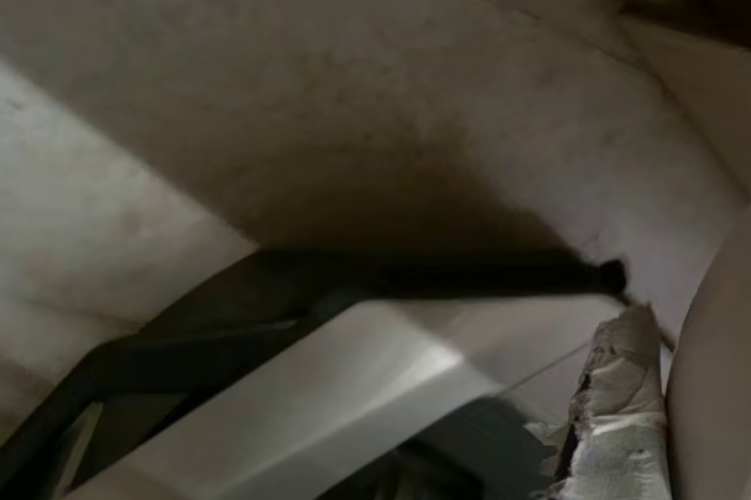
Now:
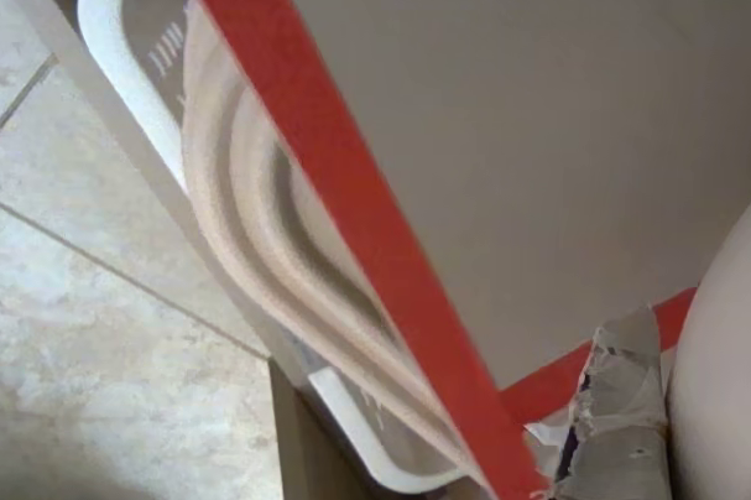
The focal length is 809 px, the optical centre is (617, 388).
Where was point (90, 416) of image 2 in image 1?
[472, 138]
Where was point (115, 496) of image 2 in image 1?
[505, 220]
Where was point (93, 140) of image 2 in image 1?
out of view
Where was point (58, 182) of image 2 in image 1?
out of view
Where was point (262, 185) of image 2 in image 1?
out of view
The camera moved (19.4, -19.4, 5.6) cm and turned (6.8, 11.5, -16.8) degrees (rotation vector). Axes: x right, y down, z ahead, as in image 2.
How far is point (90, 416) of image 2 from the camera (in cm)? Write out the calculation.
Same point in image 1: (472, 138)
Lens distortion: small
With the camera's turn undone = (472, 138) rotated by (-6.8, -11.5, 16.8) degrees = (374, 174)
Shift in x = 374 - 90 = 284 px
Pixels from centre = 374 - 617 = -243 px
Depth = (focal length × move right - pixels from centre × move ahead) / shift = (809 × 19.4 - (-243) × 5.6) / 284 = (15694.6 - (-1360.8)) / 284 = 17055.4 / 284 = 60.1 cm
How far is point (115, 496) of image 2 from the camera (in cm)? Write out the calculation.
Same point in image 1: (505, 220)
Lens distortion: small
With the camera's turn undone = (505, 220) rotated by (-6.8, -11.5, 16.8) degrees = (381, 262)
Shift in x = 381 - 115 = 266 px
Pixels from centre = 381 - 617 = -236 px
Depth = (focal length × move right - pixels from centre × move ahead) / shift = (809 × 19.4 - (-236) × 5.6) / 266 = (15694.6 - (-1321.6)) / 266 = 17016.2 / 266 = 64.0 cm
